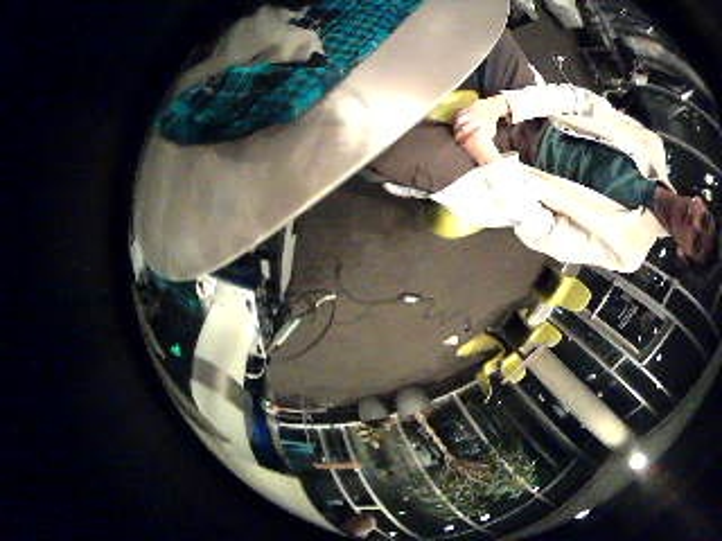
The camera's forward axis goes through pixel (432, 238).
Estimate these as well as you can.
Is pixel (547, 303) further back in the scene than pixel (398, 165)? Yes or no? Yes
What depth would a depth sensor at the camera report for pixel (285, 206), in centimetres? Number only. 12.0
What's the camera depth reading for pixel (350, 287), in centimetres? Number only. 101.6
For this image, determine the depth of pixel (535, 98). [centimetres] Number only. 31.4
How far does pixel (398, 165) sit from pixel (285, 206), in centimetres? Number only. 29.7
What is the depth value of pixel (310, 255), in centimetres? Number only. 82.1
